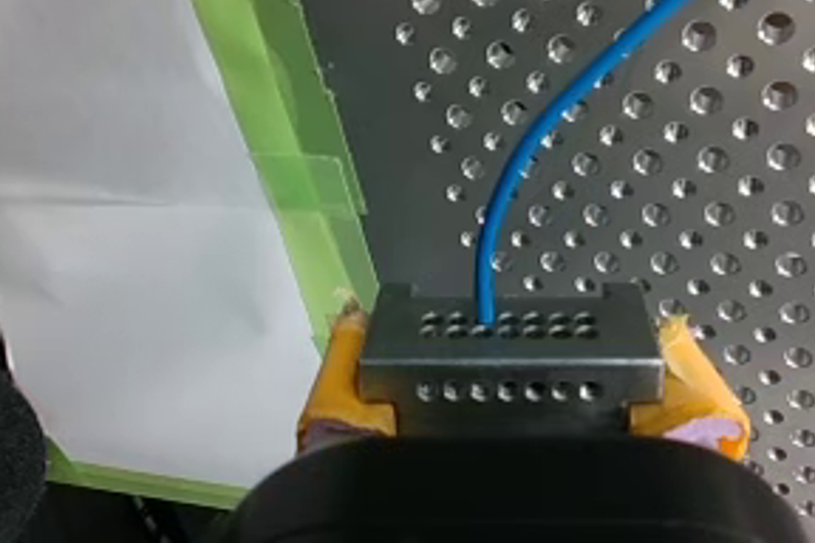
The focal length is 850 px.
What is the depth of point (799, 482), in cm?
33.0
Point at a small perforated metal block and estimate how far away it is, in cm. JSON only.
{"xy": [513, 340], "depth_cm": 11.6}
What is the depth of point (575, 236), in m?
0.299
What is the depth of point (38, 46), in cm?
33.8
